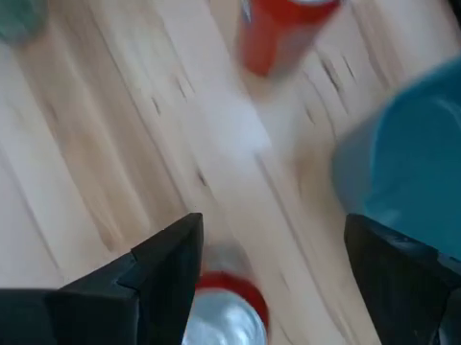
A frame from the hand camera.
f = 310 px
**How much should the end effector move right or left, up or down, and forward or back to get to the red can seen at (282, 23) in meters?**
The fingertips will meet the red can seen at (282, 23) after a gripper-frame move of 0.011 m to the right, 0.076 m up and 0.115 m forward.

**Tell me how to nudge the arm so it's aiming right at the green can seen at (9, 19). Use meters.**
Aligning the claw with the green can seen at (9, 19) in the gripper's frame takes 0.197 m to the left and 0.085 m up.

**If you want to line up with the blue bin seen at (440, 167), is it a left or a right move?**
Relative to the end effector, the blue bin falls on the right.

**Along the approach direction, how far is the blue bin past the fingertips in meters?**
Along where the gripper points, the separation between its tips and the blue bin is 0.192 m.

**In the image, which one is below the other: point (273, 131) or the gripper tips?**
In the image, the gripper tips are below point (273, 131).

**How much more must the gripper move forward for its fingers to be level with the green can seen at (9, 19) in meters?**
Measured along the approach axis, the fingertips are short of the green can seen at (9, 19) by 0.173 m.

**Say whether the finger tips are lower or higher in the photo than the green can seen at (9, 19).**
In the photo, the finger tips appear lower than the green can seen at (9, 19).

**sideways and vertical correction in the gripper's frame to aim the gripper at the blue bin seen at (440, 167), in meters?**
The alignment correction needed for the blue bin seen at (440, 167) in the end effector's frame is 0.178 m to the right and 0.044 m down.

